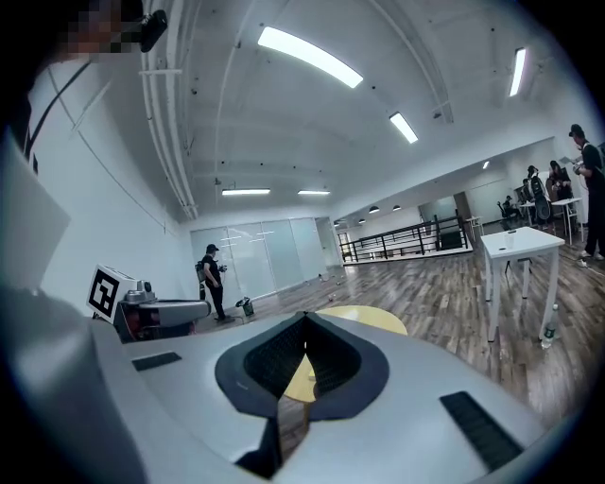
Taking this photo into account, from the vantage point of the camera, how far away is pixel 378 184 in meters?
4.36

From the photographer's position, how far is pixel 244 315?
9.331 ft

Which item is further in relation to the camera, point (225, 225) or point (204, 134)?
point (225, 225)

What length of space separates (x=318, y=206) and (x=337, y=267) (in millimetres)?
2700

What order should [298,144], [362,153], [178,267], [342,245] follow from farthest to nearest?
[342,245]
[362,153]
[298,144]
[178,267]

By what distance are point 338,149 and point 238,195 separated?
132.34 inches

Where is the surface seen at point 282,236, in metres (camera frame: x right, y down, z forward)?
(-0.816, -0.246, 4.880)

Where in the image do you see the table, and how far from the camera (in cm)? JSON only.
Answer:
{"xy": [364, 318], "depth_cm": 62.2}

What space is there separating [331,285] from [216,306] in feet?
9.23

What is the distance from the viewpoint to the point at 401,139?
3164 mm

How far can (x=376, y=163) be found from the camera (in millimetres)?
4172

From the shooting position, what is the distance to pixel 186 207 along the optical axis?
2.72 metres

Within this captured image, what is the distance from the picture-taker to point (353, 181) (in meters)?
5.09

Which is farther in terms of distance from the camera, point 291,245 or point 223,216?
point 291,245

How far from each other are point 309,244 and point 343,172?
10.032ft

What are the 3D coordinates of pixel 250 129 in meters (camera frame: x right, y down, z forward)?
(-1.154, -2.378, 2.384)

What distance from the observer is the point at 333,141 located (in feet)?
10.77

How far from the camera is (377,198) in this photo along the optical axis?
450.0 cm
